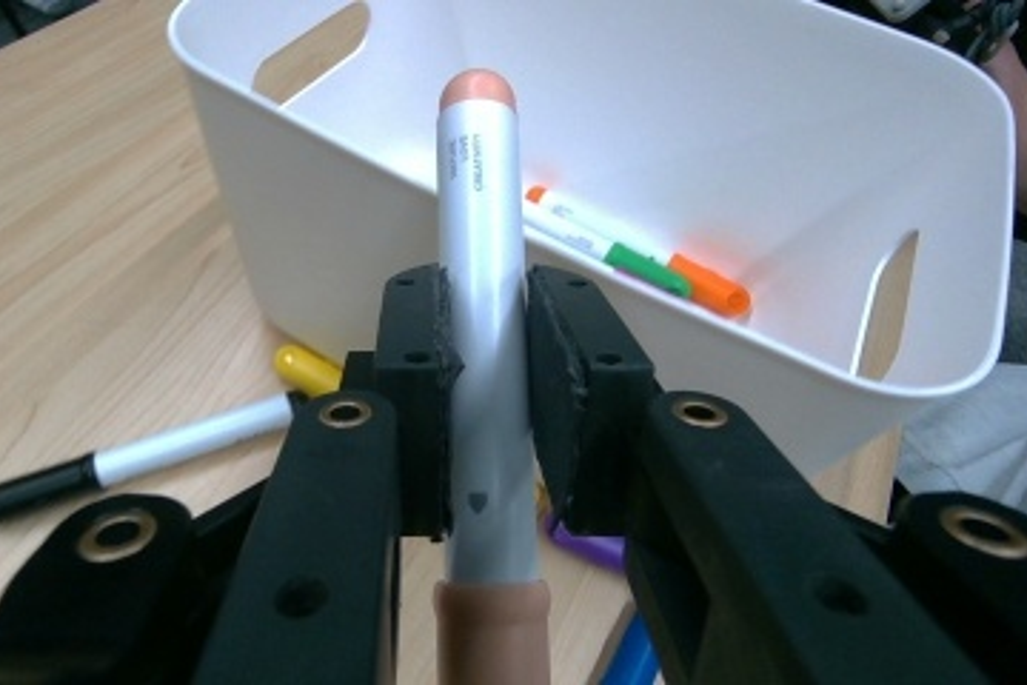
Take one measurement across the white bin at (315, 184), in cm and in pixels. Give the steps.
Physical size ≈ 25.5 cm
Edge pixels: (238, 239), (1011, 239)
Size in the image = 1011 - 238 = 773 px
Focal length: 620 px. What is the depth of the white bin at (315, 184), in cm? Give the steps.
Distance = focal length × physical size / size in the image = 620 × 25.5 / 773 = 20.5 cm
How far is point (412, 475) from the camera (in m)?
0.09
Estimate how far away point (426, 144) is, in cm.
36.3
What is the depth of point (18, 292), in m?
0.31
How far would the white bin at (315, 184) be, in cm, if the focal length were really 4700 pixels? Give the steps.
Distance = focal length × physical size / size in the image = 4700 × 25.5 / 773 = 155.0 cm
